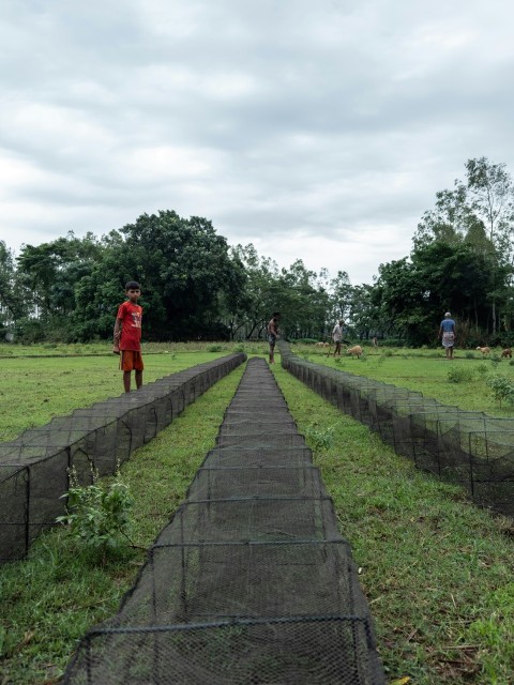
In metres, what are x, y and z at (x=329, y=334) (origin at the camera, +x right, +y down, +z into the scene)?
(8.80, -0.98, 69.19)

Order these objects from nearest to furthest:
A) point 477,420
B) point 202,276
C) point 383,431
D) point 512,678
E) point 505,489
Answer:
1. point 512,678
2. point 505,489
3. point 477,420
4. point 383,431
5. point 202,276

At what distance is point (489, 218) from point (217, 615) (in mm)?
39597

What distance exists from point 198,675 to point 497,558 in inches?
80.5

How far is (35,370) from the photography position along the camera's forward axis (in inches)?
645

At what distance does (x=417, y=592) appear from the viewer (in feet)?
9.14

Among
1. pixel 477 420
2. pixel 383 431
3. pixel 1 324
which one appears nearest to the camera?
pixel 477 420

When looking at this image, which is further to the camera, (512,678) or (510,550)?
(510,550)

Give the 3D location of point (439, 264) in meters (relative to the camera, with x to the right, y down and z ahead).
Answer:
(10.89, -4.63, 33.91)

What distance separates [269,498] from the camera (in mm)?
2928

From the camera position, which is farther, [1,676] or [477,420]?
[477,420]

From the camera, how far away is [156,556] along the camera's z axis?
2359 millimetres

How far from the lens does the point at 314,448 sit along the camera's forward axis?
572 cm

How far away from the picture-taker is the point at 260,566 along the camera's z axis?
8.04 feet

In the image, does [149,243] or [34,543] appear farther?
[149,243]

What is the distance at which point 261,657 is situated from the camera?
72.7 inches

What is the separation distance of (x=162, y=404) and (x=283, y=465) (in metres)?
3.60

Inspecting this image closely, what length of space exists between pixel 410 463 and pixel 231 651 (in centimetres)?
377

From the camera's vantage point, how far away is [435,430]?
4965 mm

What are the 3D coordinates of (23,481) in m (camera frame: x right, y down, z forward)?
(-1.39, 0.82, 3.37)

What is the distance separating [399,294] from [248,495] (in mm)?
33210

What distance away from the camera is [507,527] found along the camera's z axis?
358 cm

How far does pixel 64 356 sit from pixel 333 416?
19234 millimetres
